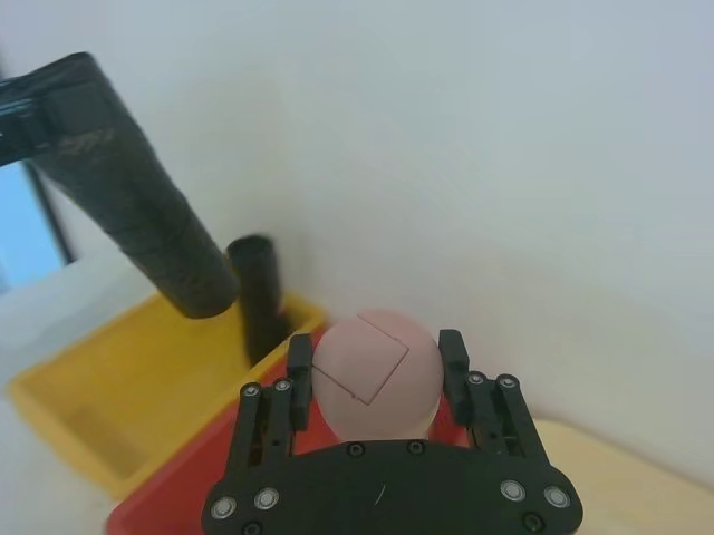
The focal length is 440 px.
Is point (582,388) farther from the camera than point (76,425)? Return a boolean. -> False
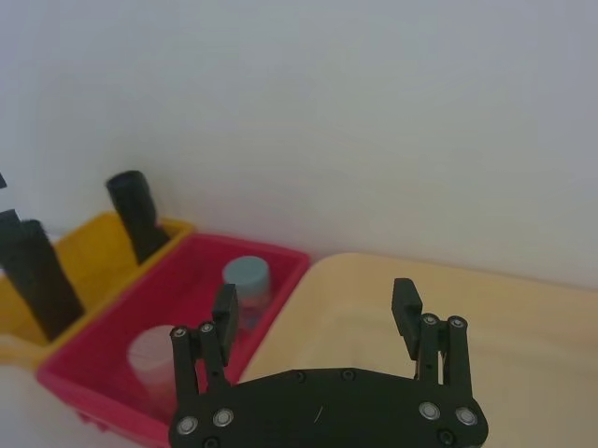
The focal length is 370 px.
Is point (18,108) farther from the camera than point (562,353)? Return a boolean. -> True
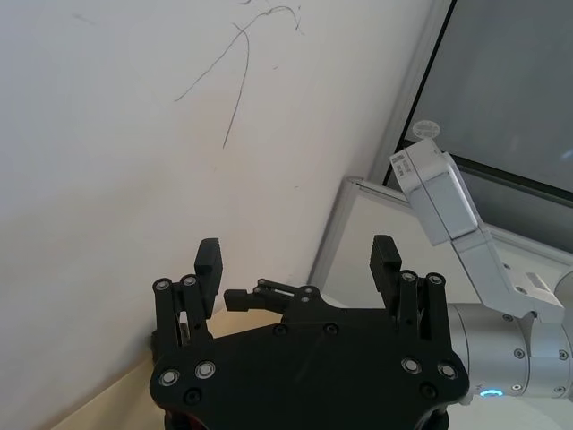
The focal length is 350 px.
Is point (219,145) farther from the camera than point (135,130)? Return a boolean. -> True
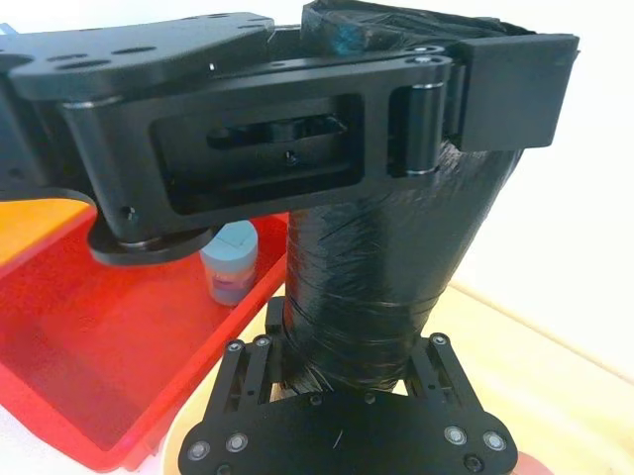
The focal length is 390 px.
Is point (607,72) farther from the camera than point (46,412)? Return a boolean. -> False
